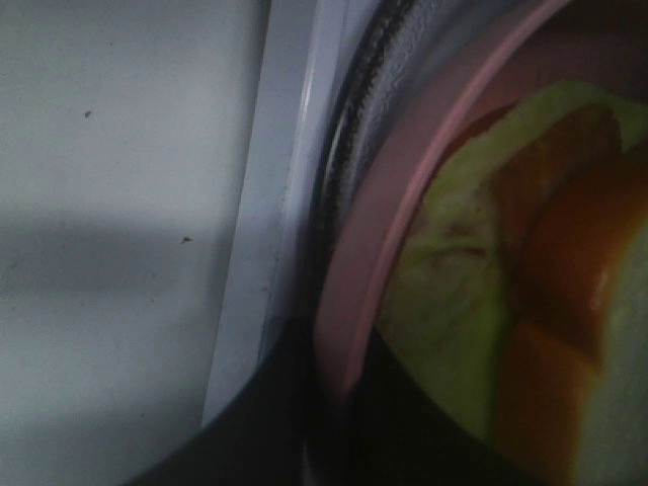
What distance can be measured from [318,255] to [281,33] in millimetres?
59

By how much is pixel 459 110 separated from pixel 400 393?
52 millimetres

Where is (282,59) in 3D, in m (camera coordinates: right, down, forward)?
(-0.011, -0.043, 0.132)

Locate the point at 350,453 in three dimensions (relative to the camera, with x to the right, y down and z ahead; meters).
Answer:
(0.005, 0.042, 0.092)

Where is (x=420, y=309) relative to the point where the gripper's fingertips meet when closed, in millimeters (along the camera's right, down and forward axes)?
(24, -10, 5)

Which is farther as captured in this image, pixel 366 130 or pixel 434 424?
pixel 366 130

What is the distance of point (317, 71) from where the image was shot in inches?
4.85

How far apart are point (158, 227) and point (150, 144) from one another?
0.083 ft

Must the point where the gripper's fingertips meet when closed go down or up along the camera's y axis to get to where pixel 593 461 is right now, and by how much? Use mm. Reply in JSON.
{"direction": "down", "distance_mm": 25}

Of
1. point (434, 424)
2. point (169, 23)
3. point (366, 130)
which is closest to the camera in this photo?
point (434, 424)

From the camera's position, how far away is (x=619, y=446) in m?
0.127

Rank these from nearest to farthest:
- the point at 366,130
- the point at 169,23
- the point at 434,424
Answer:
the point at 434,424, the point at 366,130, the point at 169,23

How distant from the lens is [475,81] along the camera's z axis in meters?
0.096

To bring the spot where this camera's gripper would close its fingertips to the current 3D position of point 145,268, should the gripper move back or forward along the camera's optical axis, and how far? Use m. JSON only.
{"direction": "forward", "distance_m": 0.035}

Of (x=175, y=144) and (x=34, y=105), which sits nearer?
(x=34, y=105)

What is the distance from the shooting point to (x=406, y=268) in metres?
0.123

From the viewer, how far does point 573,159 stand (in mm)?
135

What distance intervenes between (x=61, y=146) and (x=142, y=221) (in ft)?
0.098

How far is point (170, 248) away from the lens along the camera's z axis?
159 mm

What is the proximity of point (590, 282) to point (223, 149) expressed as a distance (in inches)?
4.34

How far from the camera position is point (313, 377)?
0.100m

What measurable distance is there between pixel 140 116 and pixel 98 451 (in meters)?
0.102

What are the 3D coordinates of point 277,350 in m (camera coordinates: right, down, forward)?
(-0.009, 0.025, 0.098)

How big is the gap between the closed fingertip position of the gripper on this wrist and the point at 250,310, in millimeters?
25

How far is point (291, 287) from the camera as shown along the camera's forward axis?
129 millimetres

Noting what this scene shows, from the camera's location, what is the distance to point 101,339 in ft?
0.499
